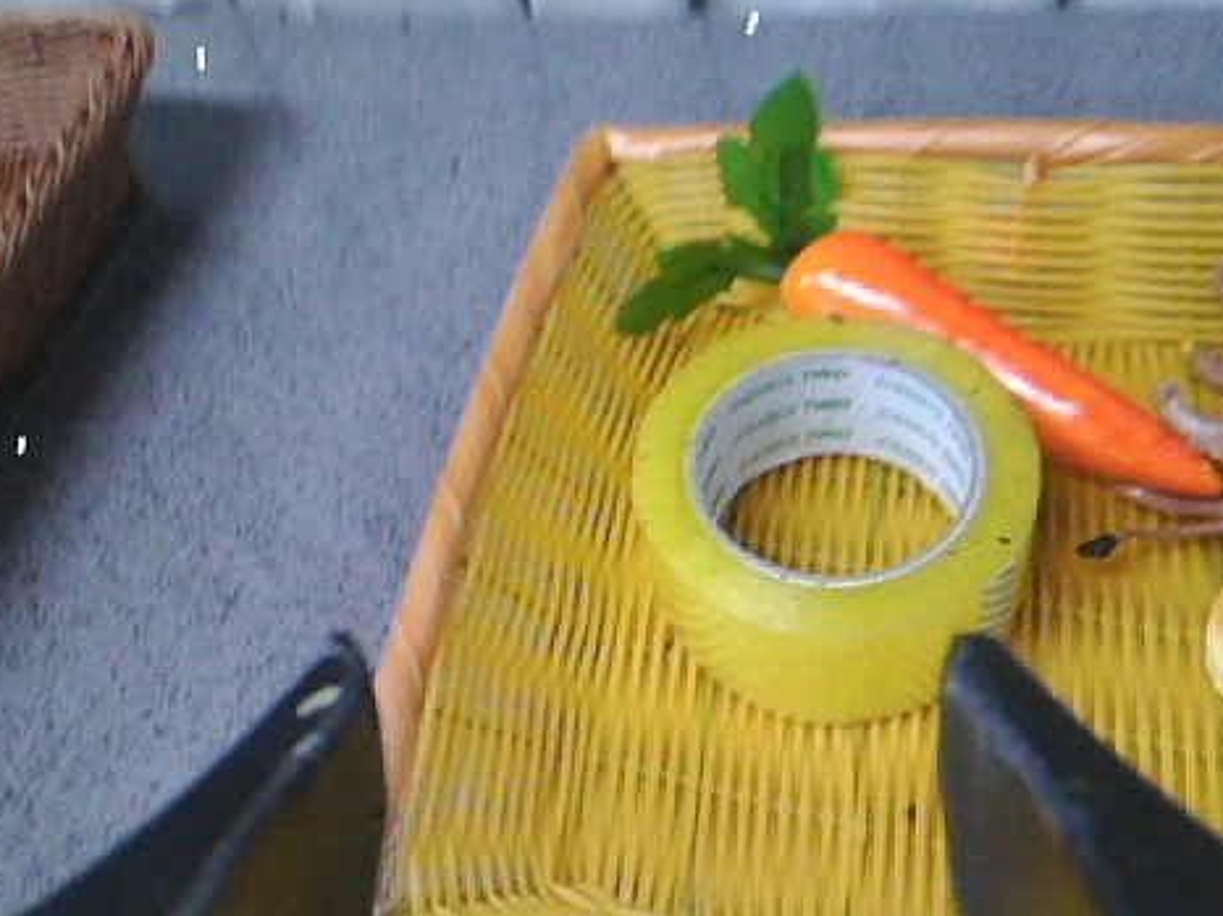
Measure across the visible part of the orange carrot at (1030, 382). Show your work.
True span ~ 14.2 cm
Edges: (801, 254), (1222, 490)
Apparent span = sqrt((1222 - 801)**2 + (490 - 254)**2) = 483 px
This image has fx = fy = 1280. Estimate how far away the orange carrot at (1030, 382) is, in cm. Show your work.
Distance from the camera = focal length * true span / apparent span = 1280 * 14.2 / 483 = 37.6 cm
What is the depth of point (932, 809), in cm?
33.9
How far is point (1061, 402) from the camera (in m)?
0.376
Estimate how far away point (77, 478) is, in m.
0.463
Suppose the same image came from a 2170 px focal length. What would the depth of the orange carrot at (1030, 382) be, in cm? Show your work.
Distance from the camera = focal length * true span / apparent span = 2170 * 14.2 / 483 = 63.8 cm
